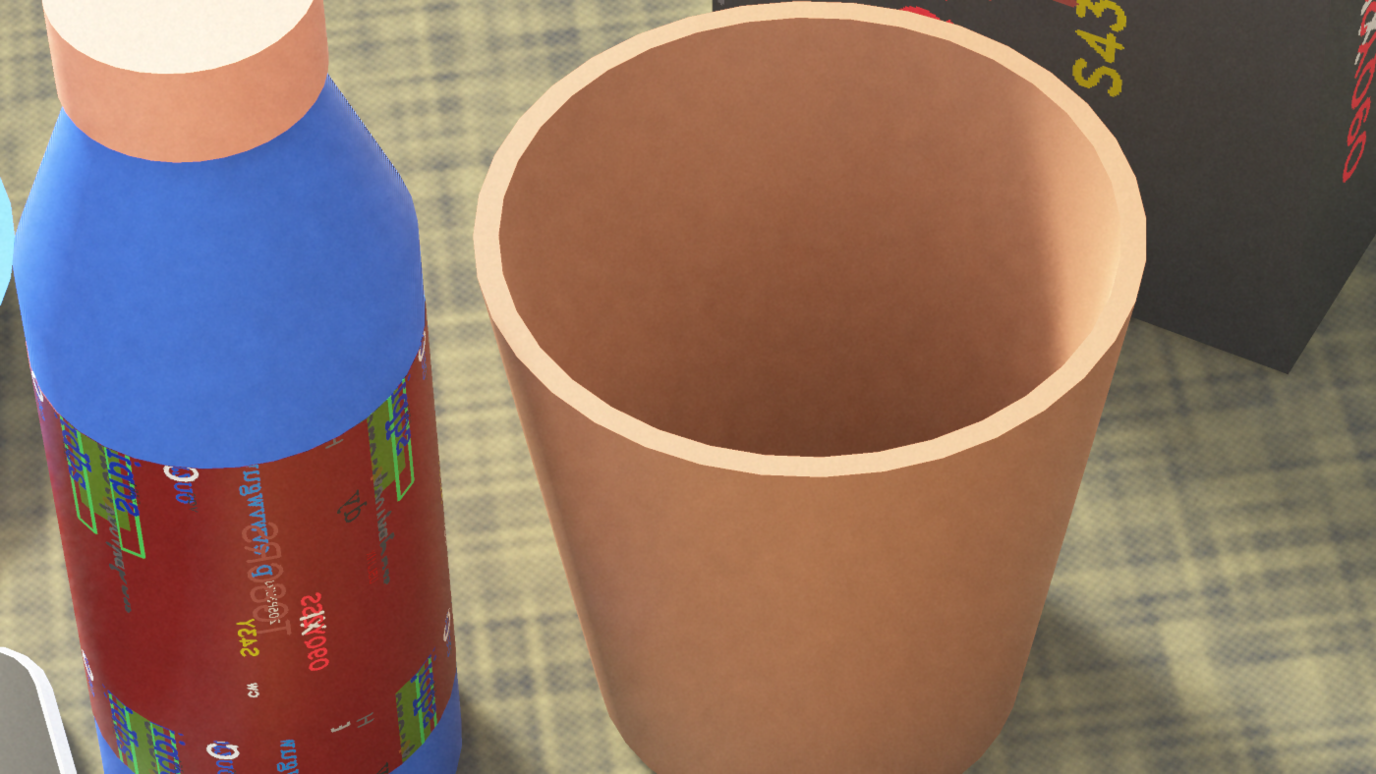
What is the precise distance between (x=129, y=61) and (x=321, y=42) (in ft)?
0.076

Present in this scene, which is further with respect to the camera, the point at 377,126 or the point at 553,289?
the point at 377,126

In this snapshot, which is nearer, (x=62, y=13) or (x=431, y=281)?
(x=62, y=13)

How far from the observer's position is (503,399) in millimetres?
625

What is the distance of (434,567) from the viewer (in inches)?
21.63

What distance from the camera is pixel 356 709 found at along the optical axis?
54.9cm

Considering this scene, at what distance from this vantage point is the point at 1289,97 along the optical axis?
58.9cm

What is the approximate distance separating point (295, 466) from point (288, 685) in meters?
0.038

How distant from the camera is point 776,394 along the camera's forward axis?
0.596 meters

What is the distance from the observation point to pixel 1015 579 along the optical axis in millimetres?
545

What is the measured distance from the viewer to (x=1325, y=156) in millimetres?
600

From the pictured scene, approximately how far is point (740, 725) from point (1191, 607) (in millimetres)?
74

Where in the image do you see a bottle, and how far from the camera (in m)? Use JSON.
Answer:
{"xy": [237, 400], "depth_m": 0.503}

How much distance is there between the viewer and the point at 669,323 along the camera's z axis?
58.2cm

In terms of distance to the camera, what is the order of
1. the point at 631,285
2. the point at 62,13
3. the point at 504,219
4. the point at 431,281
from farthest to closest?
the point at 431,281 > the point at 631,285 > the point at 504,219 > the point at 62,13

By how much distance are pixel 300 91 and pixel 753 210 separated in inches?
4.00

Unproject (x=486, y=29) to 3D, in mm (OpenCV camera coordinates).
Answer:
(-30, -53, 676)

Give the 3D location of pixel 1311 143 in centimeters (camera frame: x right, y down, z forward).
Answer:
(8.1, -3.2, 59.2)
